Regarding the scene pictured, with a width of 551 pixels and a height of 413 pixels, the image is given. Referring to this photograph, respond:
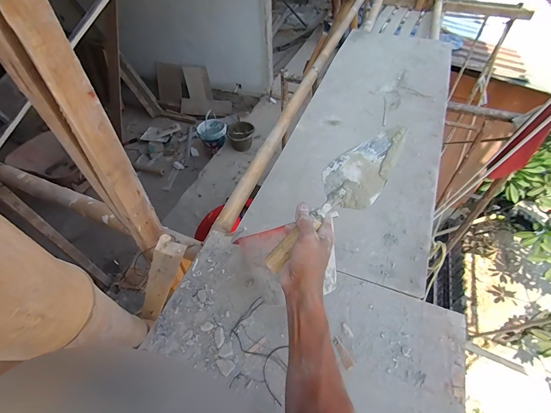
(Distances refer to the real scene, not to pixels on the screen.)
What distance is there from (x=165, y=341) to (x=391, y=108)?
1.122m

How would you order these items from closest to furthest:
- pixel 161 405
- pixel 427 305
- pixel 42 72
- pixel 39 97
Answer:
pixel 42 72, pixel 39 97, pixel 161 405, pixel 427 305

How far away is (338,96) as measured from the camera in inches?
47.07

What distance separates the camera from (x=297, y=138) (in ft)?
3.453

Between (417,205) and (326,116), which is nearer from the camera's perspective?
(417,205)

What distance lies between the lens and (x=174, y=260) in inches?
28.39

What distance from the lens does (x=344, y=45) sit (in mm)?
1438

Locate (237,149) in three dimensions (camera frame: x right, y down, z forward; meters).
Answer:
(-0.349, -0.524, 2.538)

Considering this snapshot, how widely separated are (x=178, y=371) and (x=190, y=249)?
363 millimetres

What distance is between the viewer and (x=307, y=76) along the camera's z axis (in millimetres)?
1364

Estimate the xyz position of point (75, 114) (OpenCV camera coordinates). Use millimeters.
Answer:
(-338, -155, 464)

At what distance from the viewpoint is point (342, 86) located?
1232 millimetres

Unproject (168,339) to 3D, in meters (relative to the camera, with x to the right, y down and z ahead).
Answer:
(-0.259, 0.320, 0.661)

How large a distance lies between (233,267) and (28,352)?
0.595 metres

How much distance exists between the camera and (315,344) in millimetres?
351

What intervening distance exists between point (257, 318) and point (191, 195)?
1.734m

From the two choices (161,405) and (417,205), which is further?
(417,205)

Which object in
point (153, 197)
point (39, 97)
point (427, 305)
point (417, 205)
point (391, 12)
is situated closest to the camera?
point (39, 97)

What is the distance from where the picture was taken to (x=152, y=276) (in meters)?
0.797

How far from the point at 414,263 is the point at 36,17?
871 mm

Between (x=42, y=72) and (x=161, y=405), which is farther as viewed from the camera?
(x=161, y=405)

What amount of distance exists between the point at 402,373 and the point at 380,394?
0.062m

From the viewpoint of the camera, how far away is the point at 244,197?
3.123 ft
